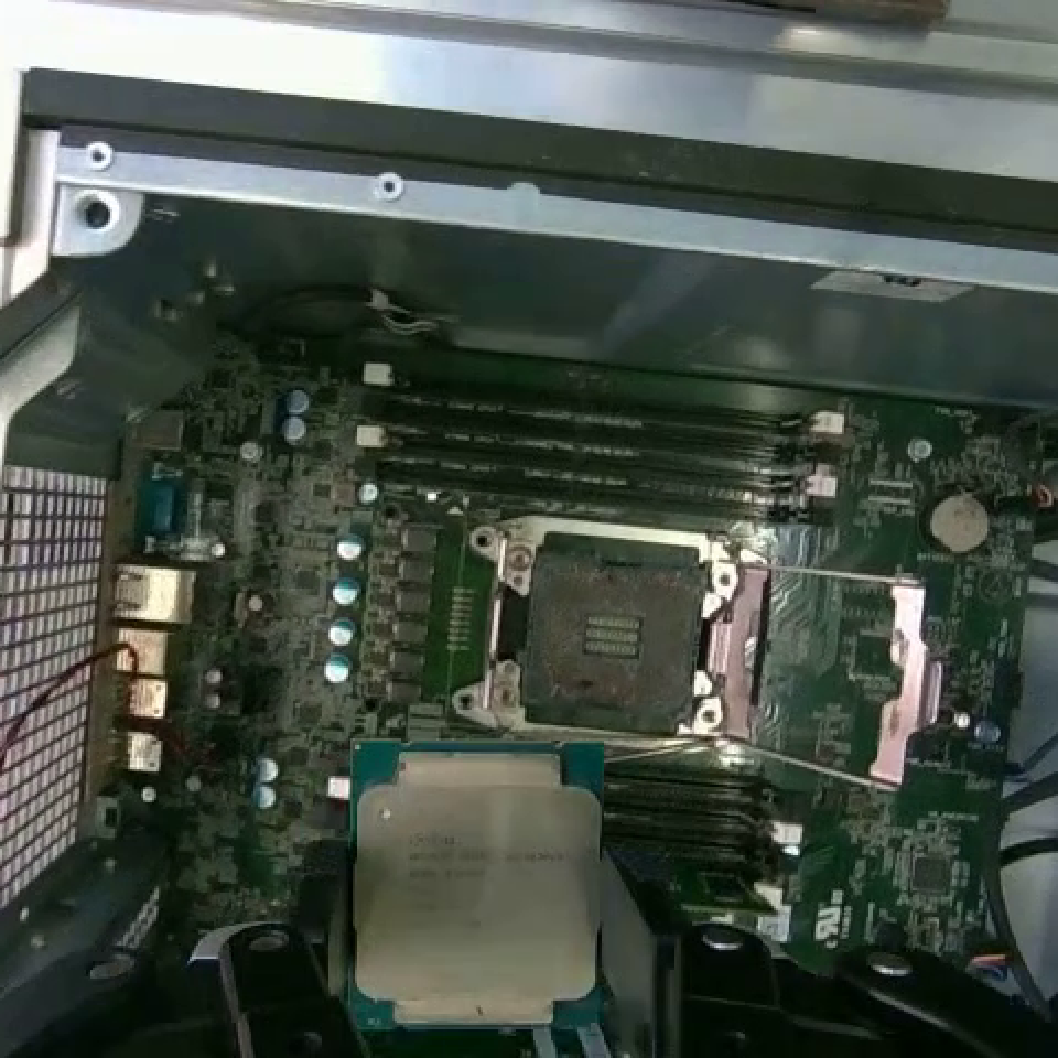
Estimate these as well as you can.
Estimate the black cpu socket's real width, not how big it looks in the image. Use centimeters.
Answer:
5.8
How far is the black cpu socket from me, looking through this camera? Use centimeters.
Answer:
29.7
